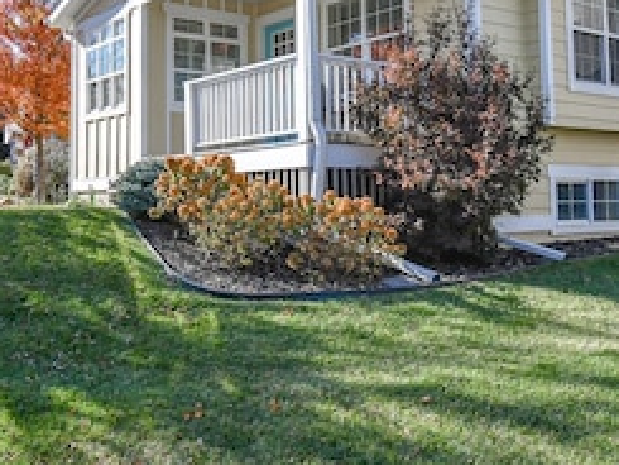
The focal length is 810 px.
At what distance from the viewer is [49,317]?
6092mm

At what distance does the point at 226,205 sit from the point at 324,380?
117 inches

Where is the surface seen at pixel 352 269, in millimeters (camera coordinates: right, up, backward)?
(374, -301, -7306)

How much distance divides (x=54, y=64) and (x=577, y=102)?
11.0 meters

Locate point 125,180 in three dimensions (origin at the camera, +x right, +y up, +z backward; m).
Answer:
(-2.13, 0.61, -9.32)

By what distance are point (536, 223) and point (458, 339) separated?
185 inches

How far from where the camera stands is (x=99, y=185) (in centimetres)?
1245

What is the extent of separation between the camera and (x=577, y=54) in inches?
398

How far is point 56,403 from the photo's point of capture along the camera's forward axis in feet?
14.8

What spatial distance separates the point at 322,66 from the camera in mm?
8518

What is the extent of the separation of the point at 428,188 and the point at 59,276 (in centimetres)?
351

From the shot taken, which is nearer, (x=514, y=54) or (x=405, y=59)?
(x=405, y=59)

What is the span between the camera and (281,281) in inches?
286

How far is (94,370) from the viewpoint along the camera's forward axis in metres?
5.13

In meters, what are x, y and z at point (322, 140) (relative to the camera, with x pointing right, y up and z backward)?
(0.13, 0.97, -8.36)

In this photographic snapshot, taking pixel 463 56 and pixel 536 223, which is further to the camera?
pixel 536 223

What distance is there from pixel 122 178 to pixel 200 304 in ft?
11.7

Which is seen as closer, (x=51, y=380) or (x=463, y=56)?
(x=51, y=380)

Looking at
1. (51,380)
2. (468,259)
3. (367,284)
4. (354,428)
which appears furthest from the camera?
(468,259)

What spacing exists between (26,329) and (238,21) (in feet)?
24.2

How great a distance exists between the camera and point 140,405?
4450 mm

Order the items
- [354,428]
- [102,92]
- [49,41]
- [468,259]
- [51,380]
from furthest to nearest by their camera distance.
1. [49,41]
2. [102,92]
3. [468,259]
4. [51,380]
5. [354,428]

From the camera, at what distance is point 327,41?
1114cm
